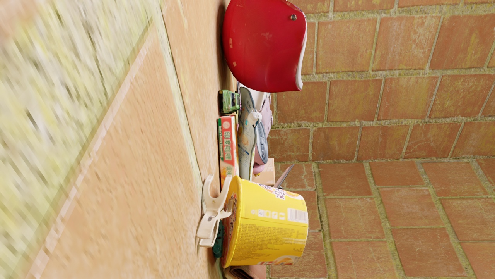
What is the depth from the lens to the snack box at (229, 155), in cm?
63.7
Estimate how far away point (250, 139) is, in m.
0.667
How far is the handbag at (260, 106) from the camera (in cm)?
107.0
